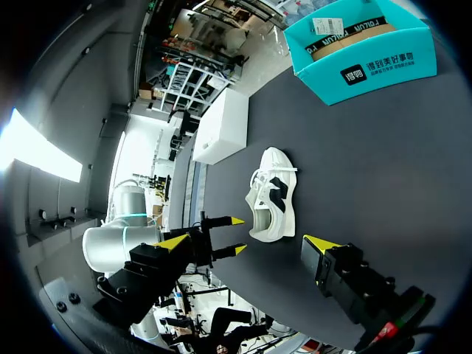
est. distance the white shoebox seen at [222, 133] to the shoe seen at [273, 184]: 0.337 m
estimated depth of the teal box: 0.218 m
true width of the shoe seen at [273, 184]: 0.125 m
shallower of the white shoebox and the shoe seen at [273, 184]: The shoe
